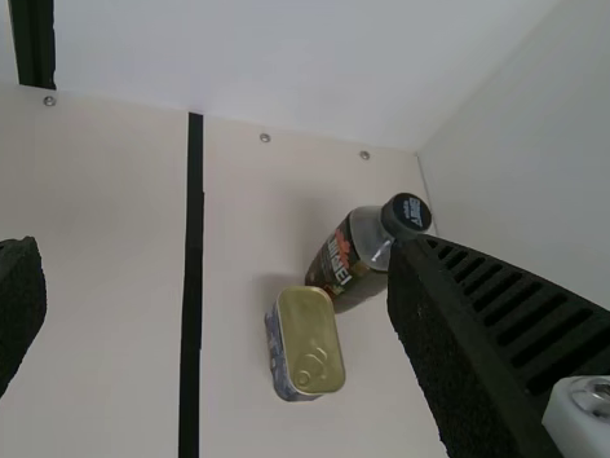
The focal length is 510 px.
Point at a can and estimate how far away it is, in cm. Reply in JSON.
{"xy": [301, 331], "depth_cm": 46.6}
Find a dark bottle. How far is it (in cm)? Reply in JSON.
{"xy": [350, 263], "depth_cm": 45.1}
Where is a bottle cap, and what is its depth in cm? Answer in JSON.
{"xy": [405, 215], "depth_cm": 41.7}
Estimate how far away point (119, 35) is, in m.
0.523
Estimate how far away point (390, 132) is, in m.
0.673
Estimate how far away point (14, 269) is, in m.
0.101
